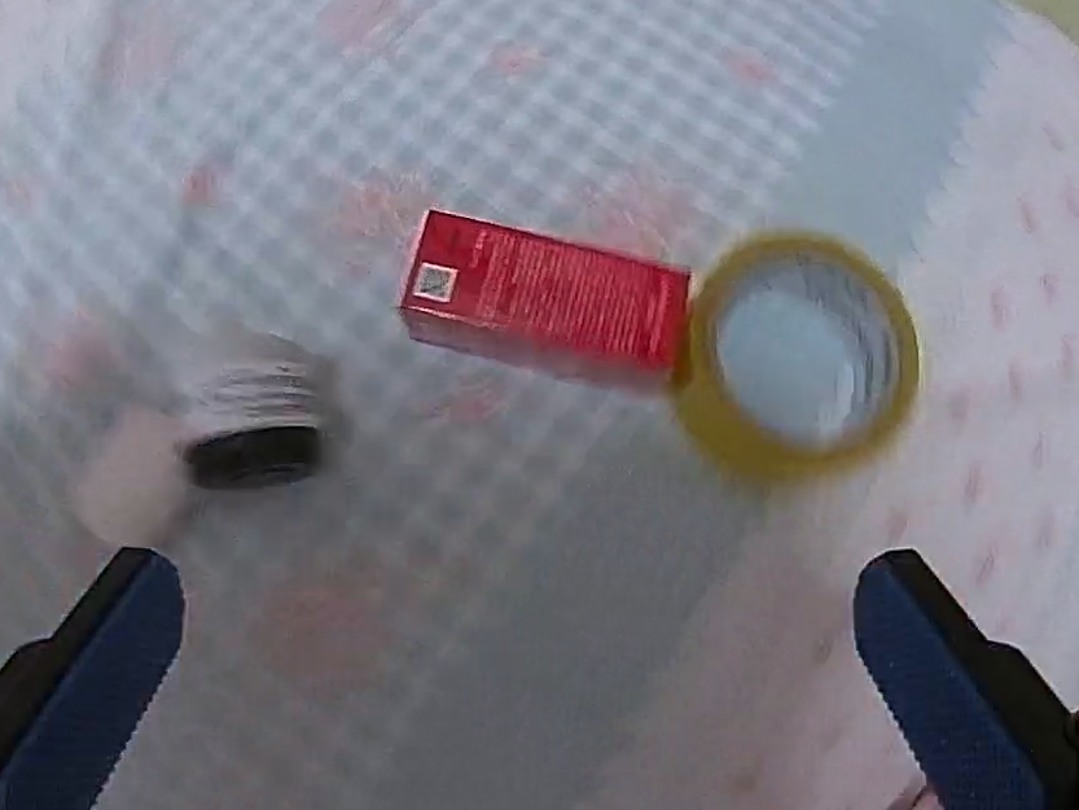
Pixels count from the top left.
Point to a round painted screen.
not visible
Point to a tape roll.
[803, 355]
